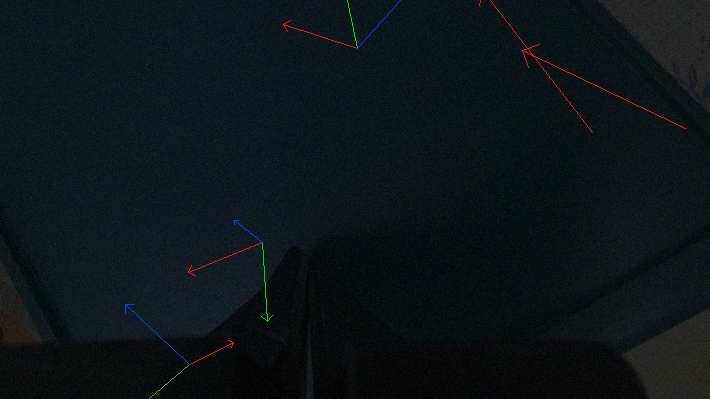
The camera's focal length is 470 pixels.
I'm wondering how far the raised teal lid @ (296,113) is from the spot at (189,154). approximately 4.6 centimetres
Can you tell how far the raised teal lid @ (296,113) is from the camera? approximately 16.5 centimetres
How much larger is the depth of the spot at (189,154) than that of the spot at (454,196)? approximately 2.7 centimetres
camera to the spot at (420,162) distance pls approximately 15.4 centimetres
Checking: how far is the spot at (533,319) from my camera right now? approximately 14.4 centimetres
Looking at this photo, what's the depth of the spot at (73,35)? approximately 19.1 centimetres
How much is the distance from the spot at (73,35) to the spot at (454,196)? approximately 17.0 centimetres
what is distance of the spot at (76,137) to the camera approximately 19.3 centimetres
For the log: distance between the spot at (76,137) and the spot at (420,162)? approximately 14.6 centimetres
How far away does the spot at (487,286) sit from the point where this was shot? approximately 14.8 centimetres
